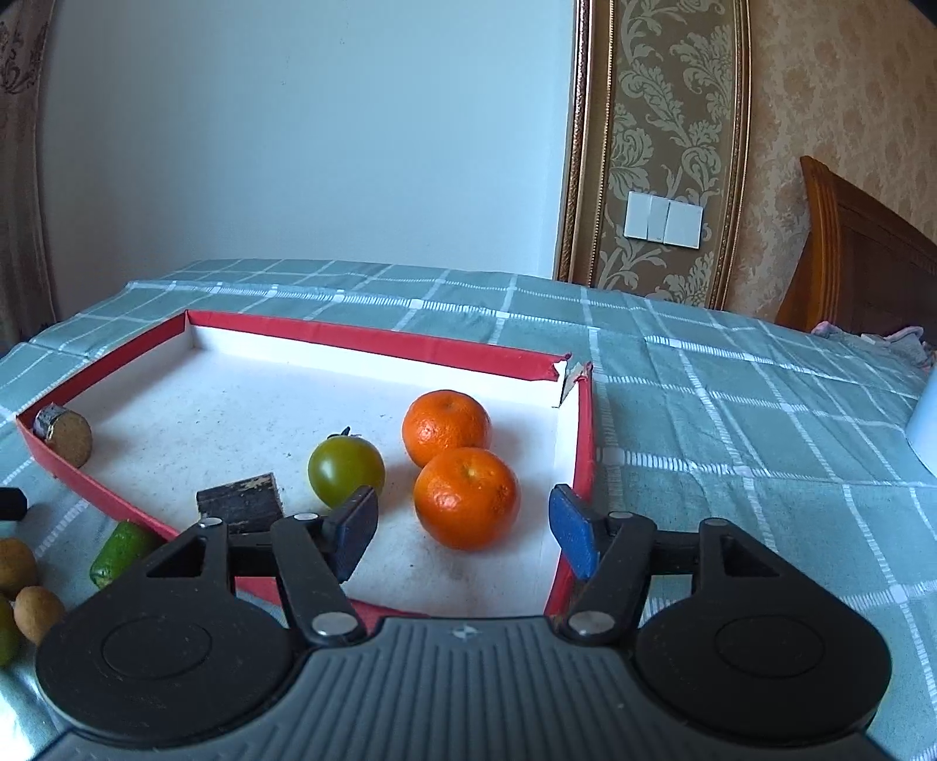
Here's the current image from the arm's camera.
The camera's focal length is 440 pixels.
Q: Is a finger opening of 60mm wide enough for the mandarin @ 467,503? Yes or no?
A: yes
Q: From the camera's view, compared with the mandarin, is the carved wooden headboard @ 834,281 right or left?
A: right
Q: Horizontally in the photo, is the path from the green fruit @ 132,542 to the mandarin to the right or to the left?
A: right
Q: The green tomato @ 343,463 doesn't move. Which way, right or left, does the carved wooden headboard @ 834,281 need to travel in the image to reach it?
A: left
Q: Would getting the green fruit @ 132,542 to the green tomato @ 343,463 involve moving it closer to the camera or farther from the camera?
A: farther
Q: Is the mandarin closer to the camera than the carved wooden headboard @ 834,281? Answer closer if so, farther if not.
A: closer
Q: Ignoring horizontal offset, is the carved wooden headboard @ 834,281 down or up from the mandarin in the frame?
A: up
